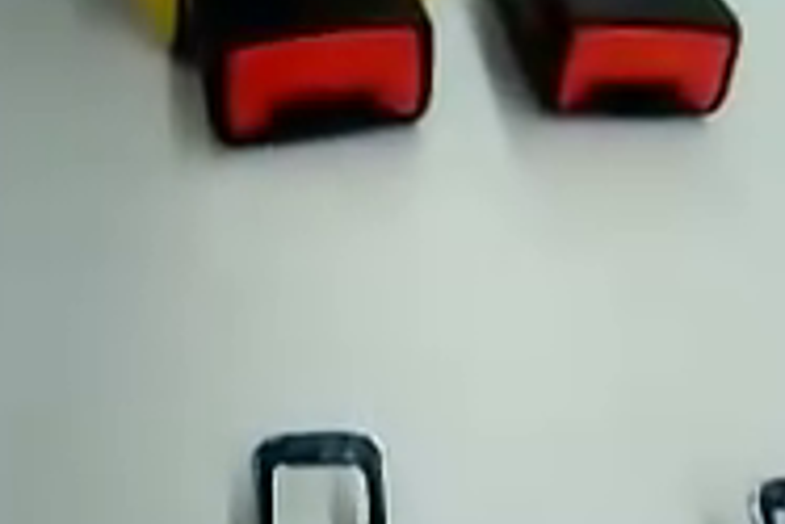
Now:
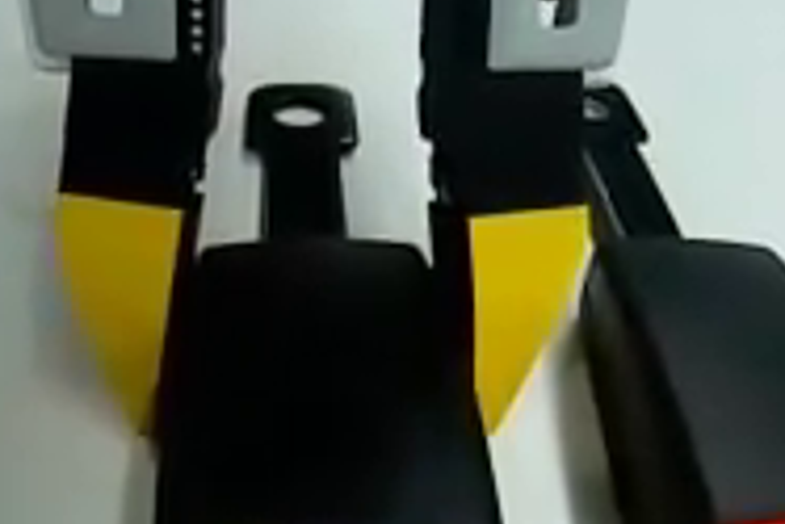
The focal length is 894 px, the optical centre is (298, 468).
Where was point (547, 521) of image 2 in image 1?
[470, 78]
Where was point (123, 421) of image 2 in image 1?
[152, 44]
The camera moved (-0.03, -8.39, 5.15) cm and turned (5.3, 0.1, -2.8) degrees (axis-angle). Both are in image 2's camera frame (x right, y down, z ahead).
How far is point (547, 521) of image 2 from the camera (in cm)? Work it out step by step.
In image 1: (470, 78)
Lens distortion: too large to triangulate
Depth ≈ 15.9 cm
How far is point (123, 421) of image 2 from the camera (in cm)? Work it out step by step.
In image 1: (152, 44)
Lens distortion: too large to triangulate
Depth ≈ 17.0 cm
